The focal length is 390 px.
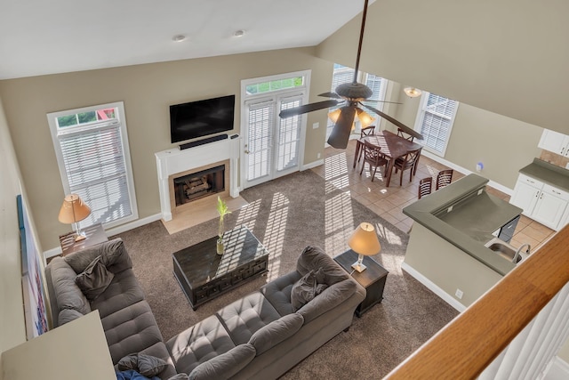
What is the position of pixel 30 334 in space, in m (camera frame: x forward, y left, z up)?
(2.42, 1.59, -0.90)

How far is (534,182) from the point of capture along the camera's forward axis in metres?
7.08

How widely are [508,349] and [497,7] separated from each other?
15.3 ft

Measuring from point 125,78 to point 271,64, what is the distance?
2639mm

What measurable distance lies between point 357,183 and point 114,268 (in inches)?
206

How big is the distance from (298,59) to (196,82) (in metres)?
2.17

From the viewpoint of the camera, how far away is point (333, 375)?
14.6 ft

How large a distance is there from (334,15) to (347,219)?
3491 mm

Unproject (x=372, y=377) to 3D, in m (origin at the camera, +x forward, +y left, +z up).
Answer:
(4.45, -1.02, -2.16)

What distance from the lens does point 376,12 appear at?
18.7 ft

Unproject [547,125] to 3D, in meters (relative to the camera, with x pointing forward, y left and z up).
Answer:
(4.31, -2.94, 0.72)

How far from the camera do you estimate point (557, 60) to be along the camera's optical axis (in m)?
4.06

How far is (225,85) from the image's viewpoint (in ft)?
21.6

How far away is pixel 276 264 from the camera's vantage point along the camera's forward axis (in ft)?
19.8

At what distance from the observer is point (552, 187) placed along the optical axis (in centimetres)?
685

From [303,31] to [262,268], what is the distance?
3.78 m

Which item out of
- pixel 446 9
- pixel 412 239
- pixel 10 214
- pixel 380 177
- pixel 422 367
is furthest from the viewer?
pixel 380 177

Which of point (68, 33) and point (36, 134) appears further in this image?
point (36, 134)

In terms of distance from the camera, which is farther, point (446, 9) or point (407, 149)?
point (407, 149)

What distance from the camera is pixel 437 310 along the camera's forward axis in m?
5.36

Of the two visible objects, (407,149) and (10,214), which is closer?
(10,214)

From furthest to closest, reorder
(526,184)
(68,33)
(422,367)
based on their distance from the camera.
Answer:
(526,184) > (68,33) > (422,367)

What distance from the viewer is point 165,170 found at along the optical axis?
20.9ft
